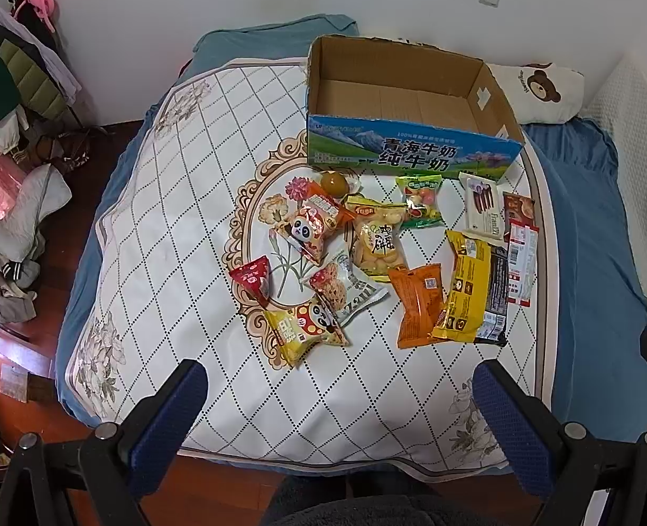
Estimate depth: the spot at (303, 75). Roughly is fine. about 0.48 meters
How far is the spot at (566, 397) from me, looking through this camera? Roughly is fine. about 0.38 meters
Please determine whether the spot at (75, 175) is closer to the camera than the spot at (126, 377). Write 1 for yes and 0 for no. 0
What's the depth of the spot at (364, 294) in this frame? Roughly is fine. about 0.34 meters
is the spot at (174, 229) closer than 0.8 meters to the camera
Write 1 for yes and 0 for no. 1
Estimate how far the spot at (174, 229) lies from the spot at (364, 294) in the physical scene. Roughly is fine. about 0.24 meters
